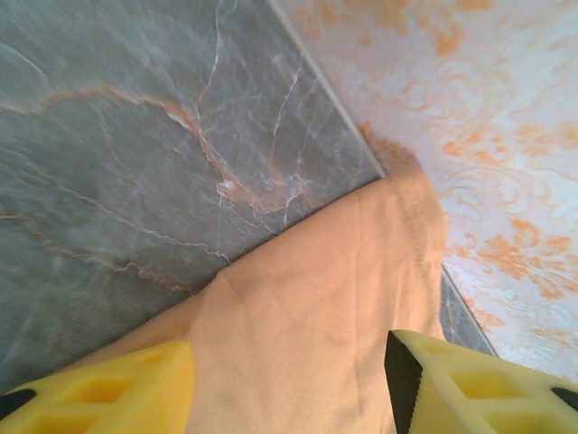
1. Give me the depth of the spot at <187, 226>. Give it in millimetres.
105 millimetres
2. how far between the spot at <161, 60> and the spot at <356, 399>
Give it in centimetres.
14.8 centimetres
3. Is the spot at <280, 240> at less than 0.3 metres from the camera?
yes
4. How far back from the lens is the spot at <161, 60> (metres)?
0.098 metres
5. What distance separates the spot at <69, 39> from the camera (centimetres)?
8.6 centimetres
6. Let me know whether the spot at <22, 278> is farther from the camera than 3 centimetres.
yes
